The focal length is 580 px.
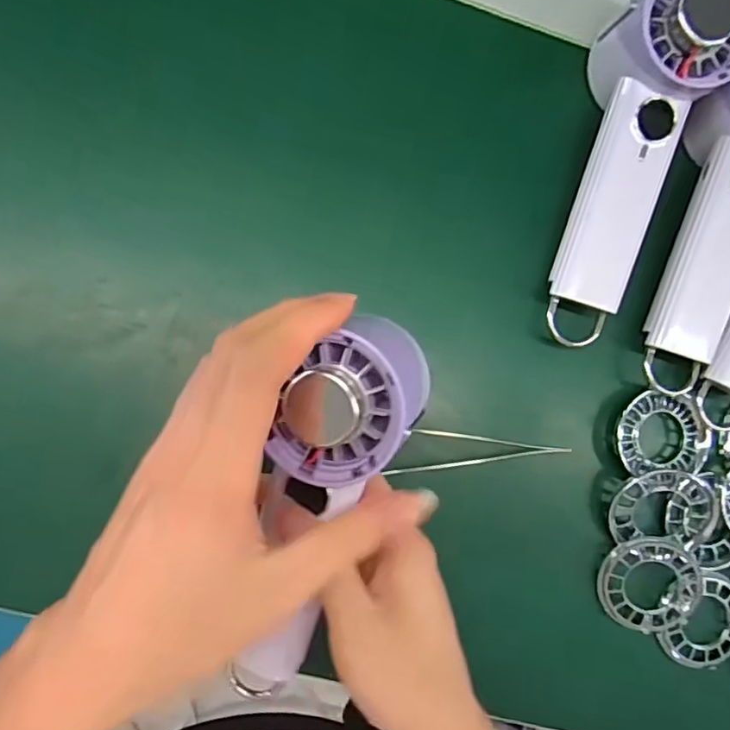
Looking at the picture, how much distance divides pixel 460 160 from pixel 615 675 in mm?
374

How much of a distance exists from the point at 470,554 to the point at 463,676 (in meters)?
0.17

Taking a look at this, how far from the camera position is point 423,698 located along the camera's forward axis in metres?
0.23

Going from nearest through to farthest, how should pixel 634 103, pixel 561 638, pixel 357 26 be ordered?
1. pixel 634 103
2. pixel 561 638
3. pixel 357 26

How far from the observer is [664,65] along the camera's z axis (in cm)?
30.4

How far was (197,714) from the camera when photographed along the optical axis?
39.2cm

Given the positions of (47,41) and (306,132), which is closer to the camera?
(47,41)

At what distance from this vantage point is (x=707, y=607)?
35.1 centimetres

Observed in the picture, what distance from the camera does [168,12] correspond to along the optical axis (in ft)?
1.36

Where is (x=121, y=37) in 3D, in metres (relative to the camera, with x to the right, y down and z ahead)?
(-0.162, -0.215, 0.400)

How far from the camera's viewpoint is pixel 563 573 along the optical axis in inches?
14.23

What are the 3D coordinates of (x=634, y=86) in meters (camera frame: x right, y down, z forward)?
(0.140, -0.143, 0.316)

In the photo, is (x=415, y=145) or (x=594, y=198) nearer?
(x=594, y=198)

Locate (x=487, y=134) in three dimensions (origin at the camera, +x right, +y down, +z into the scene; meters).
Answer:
(0.092, -0.172, 0.452)

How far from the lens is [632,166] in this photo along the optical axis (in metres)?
0.32

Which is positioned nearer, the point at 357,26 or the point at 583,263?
the point at 583,263

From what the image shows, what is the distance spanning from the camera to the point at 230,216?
18.29 inches

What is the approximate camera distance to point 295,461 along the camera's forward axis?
0.23 metres

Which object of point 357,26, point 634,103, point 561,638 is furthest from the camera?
point 357,26

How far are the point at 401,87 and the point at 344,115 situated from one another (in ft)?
0.16

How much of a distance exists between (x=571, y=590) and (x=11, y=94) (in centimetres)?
46.3

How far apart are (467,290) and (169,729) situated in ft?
1.26

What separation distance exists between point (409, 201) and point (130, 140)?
210 mm
